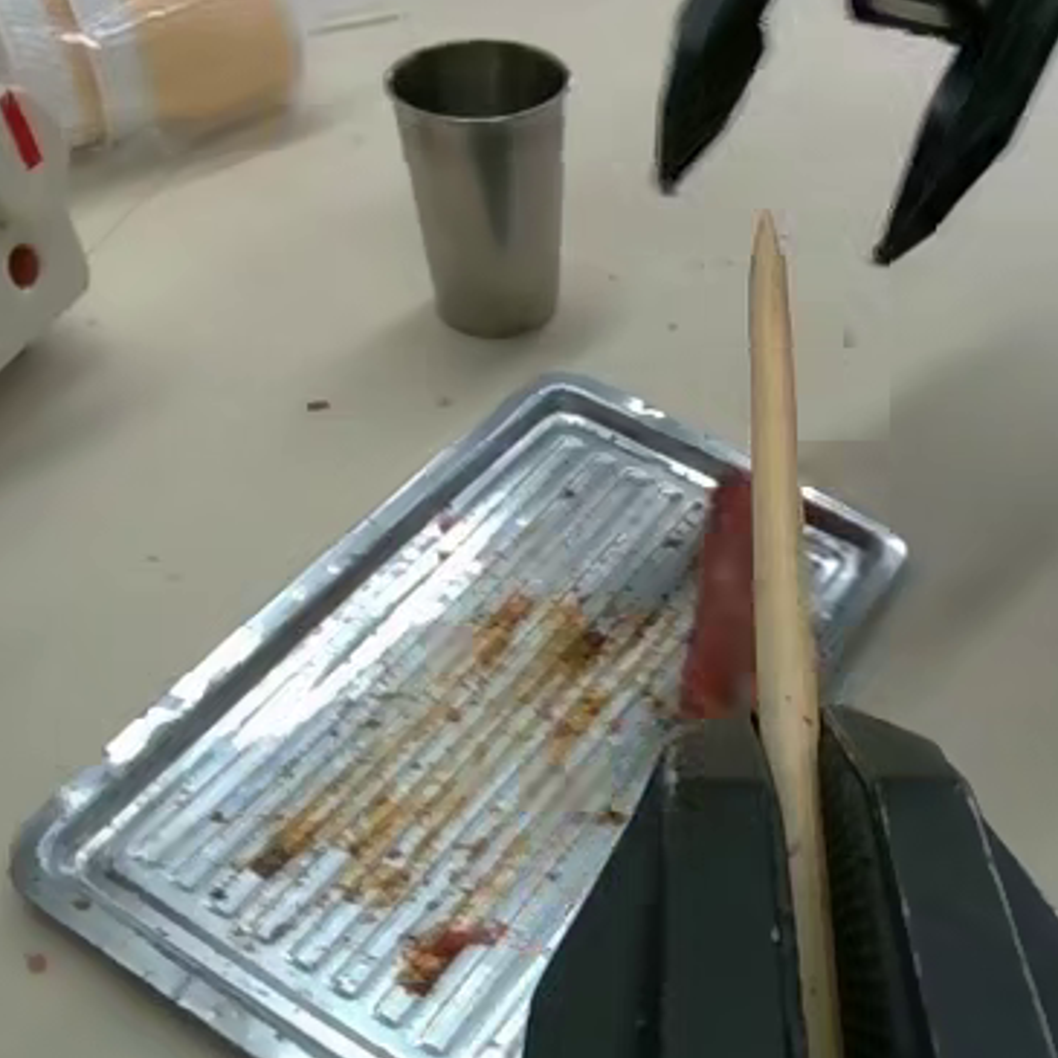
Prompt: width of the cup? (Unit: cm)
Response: Measured across, the cup comes to 5 centimeters.

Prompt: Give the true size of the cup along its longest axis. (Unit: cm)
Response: A ruler laid along the cup would read about 10 centimeters.

